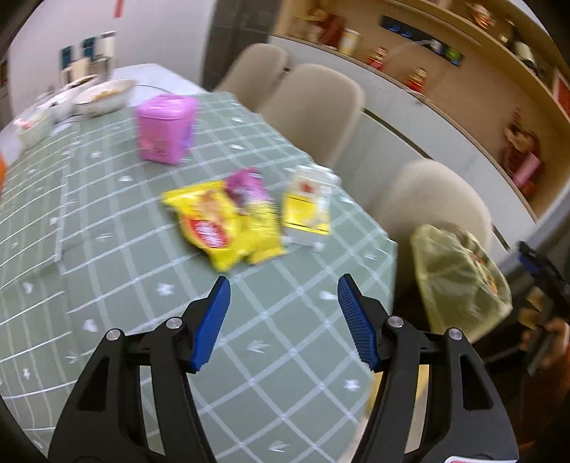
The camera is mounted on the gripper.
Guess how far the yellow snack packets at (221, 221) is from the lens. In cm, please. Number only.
23.3

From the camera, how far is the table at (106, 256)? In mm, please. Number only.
185

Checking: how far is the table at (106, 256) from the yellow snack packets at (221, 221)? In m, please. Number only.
0.145

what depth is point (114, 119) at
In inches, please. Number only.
13.1

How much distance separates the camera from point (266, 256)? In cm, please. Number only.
24.2

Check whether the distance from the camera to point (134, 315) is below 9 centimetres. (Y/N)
N.

